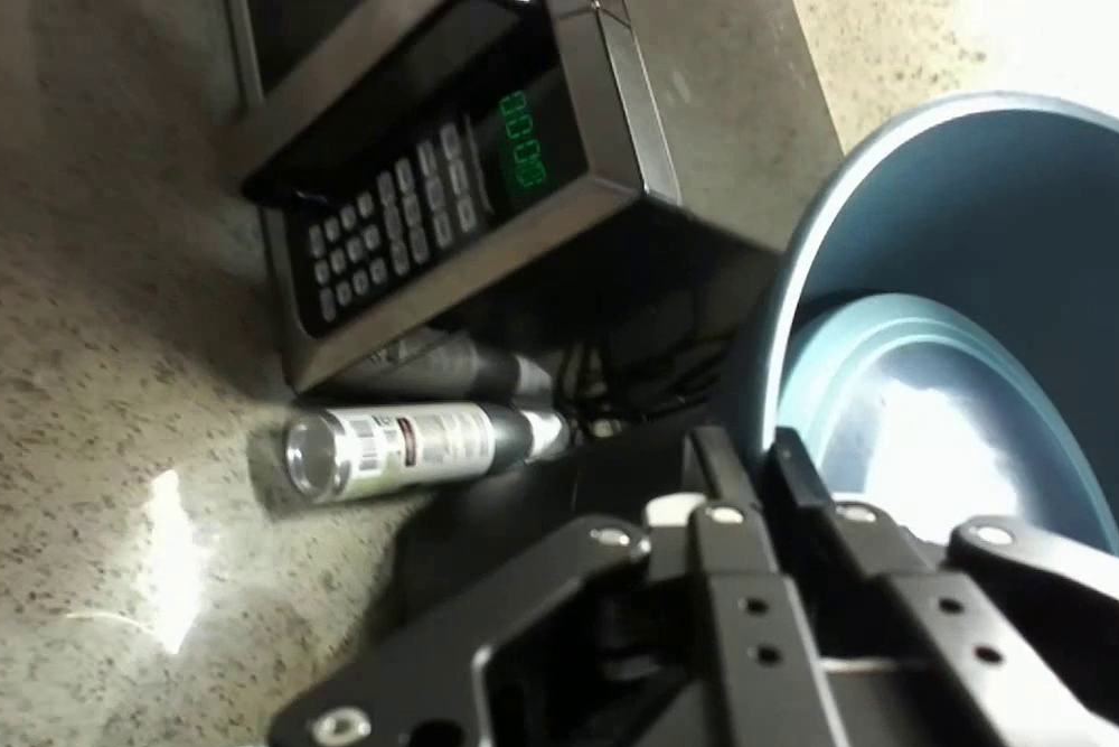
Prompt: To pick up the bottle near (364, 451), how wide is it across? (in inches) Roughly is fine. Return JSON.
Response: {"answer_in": 2}

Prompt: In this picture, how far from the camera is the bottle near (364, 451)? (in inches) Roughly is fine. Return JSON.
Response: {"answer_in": 18}

